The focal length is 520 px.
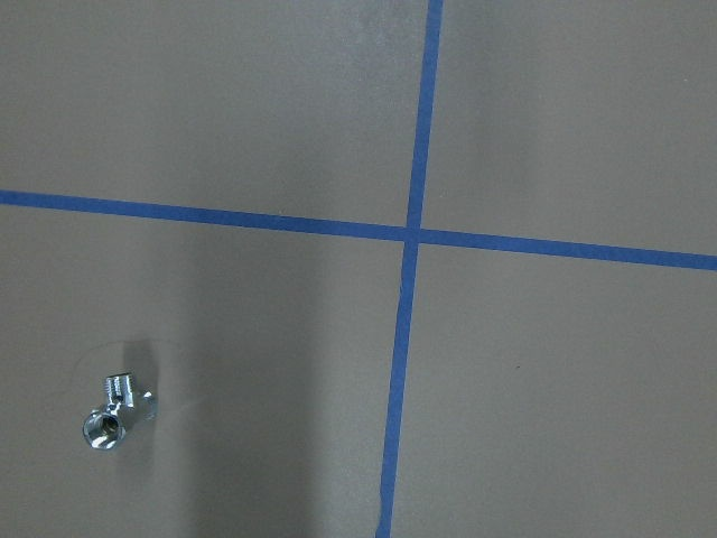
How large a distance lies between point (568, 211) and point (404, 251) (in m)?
0.117

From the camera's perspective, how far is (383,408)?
0.363 m

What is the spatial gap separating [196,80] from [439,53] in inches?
6.74

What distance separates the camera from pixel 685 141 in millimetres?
358

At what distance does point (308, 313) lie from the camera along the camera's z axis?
363 mm

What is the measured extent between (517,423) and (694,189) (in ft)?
0.669

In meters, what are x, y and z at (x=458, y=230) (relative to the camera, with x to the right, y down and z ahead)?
(0.070, -0.026, 0.361)

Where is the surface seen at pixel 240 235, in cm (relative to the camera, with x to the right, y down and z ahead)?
(-8.3, -2.2, 36.3)

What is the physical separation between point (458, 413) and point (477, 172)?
0.169 metres

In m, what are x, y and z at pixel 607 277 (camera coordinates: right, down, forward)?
(0.173, 0.007, 0.360)

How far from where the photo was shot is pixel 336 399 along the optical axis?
1.191 ft

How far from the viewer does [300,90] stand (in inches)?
14.23

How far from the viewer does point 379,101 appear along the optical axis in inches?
14.21

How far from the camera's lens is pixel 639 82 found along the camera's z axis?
14.11 inches

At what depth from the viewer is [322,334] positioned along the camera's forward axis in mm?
363

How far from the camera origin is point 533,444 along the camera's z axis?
36.1 centimetres

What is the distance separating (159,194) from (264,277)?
0.309ft

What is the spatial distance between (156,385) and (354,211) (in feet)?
0.610
